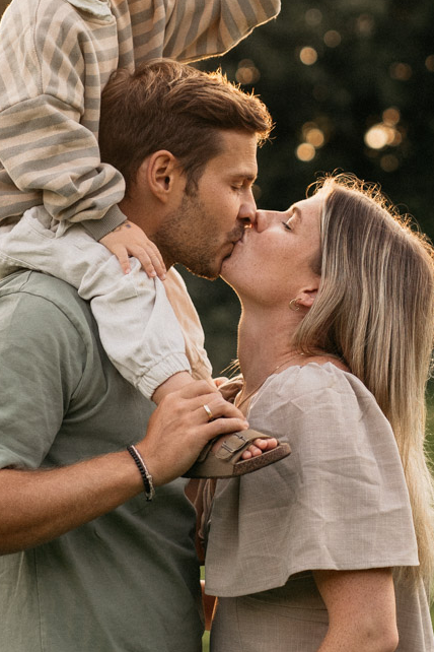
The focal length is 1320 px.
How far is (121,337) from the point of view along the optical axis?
2.34m

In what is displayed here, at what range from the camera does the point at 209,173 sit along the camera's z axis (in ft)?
8.62

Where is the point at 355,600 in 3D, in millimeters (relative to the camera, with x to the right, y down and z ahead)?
(242, 478, 2304)

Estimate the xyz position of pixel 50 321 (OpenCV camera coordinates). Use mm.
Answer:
(-291, -8, 2316)

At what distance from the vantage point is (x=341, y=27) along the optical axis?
2059 centimetres

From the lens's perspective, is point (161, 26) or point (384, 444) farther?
point (161, 26)

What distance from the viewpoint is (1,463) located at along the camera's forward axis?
219 centimetres

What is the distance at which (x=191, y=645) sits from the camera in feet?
8.20

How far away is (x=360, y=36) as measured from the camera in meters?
20.7

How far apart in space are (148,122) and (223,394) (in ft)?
1.92

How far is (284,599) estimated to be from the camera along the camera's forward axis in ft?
8.03

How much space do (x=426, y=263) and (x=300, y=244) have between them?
26 centimetres

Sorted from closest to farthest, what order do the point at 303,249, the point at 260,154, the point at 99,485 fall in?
the point at 99,485 → the point at 303,249 → the point at 260,154

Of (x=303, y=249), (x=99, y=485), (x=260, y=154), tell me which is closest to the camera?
(x=99, y=485)

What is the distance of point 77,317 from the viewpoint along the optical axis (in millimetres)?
2365

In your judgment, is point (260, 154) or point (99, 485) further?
point (260, 154)

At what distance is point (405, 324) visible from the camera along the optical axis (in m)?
2.57

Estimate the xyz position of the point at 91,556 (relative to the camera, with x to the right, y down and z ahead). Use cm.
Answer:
(-22, 41, 238)

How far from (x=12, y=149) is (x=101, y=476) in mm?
657

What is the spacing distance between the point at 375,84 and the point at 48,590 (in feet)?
64.2

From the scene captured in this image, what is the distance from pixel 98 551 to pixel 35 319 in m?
0.44

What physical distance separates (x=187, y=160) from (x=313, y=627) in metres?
0.93

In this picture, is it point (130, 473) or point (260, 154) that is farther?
point (260, 154)
